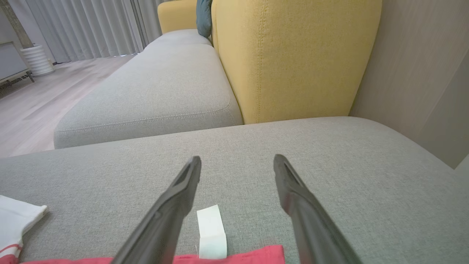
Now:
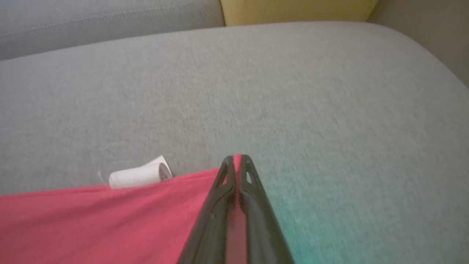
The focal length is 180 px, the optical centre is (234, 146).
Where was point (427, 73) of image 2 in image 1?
[394, 148]
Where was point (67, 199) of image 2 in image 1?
hidden
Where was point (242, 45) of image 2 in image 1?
[259, 136]
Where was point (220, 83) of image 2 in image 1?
[248, 160]
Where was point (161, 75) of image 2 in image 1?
[209, 155]
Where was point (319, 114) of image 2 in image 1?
[316, 178]
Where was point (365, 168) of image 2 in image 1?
[353, 212]
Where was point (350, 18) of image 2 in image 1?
[334, 113]
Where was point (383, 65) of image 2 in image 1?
[358, 144]
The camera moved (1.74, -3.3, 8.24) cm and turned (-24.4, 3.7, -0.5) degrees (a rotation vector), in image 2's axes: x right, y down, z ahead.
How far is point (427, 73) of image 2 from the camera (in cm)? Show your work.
In image 1: (394, 148)
Lens distortion: too large to triangulate
Depth ≈ 20.9 cm
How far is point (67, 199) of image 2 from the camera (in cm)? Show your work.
In image 1: hidden, so can't triangulate
Depth ≈ 11.7 cm
